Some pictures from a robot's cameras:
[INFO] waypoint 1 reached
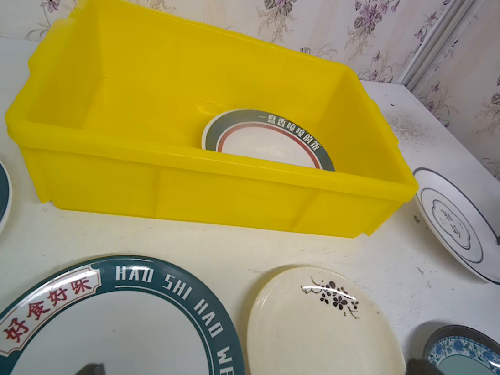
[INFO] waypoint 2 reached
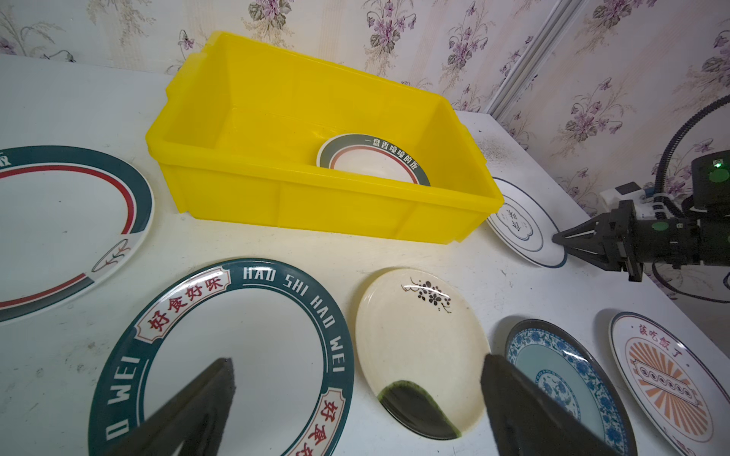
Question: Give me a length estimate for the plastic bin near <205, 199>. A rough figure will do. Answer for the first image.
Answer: 14 in

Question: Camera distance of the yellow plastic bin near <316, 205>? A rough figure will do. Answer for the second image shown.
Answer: 11 in

